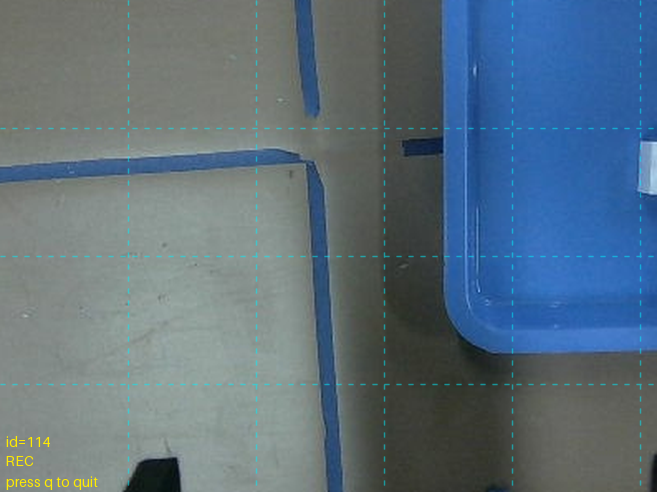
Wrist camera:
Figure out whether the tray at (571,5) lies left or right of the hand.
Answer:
right
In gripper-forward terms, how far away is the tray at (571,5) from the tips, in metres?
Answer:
0.330
